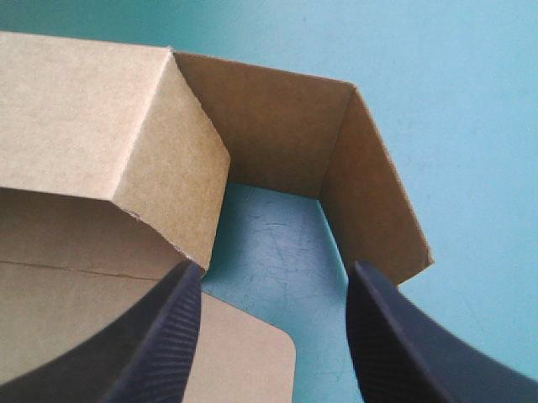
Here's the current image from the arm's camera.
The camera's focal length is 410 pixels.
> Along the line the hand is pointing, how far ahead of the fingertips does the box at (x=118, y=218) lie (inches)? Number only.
9.3
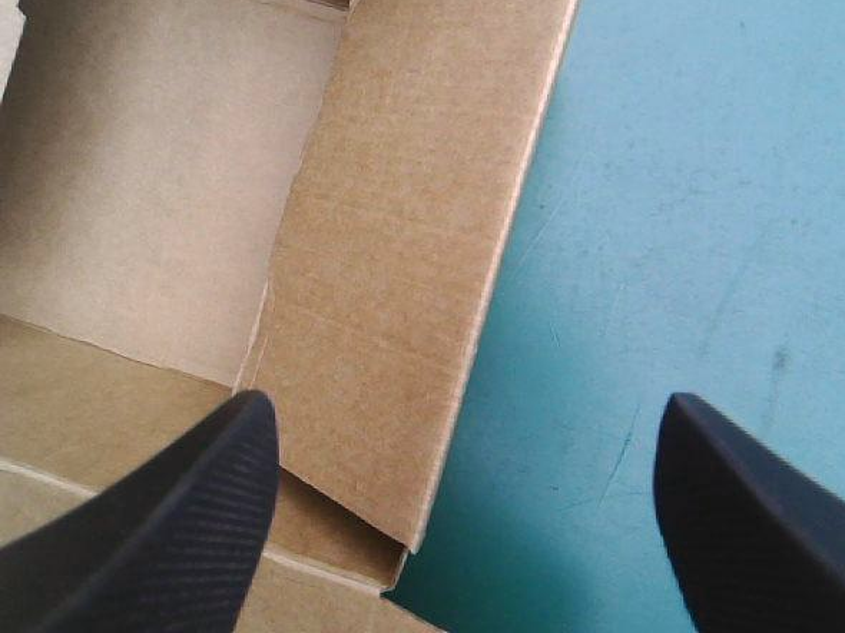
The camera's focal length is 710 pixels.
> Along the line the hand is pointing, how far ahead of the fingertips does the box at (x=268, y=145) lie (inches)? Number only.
8.4
